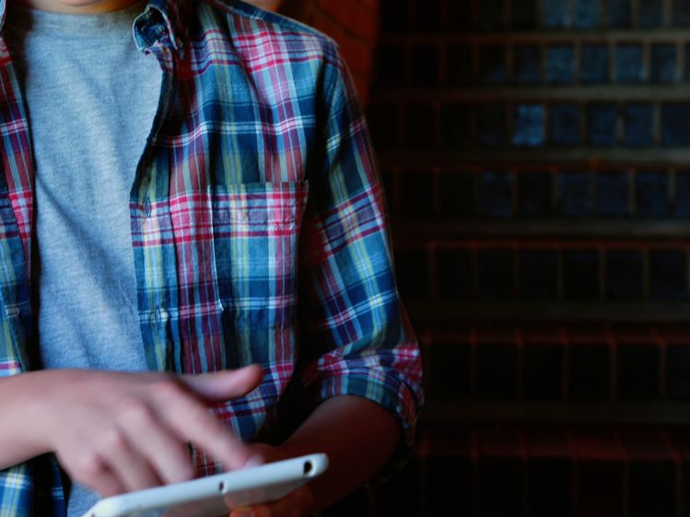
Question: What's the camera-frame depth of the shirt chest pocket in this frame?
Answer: around 115 centimeters

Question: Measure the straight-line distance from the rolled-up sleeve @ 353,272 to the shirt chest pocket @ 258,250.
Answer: around 8 centimeters

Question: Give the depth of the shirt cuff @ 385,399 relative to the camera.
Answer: around 116 centimeters

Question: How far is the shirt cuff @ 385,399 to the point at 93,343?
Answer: around 23 centimeters

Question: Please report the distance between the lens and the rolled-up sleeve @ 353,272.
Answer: around 119 centimeters

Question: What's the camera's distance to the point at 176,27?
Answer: around 115 centimeters

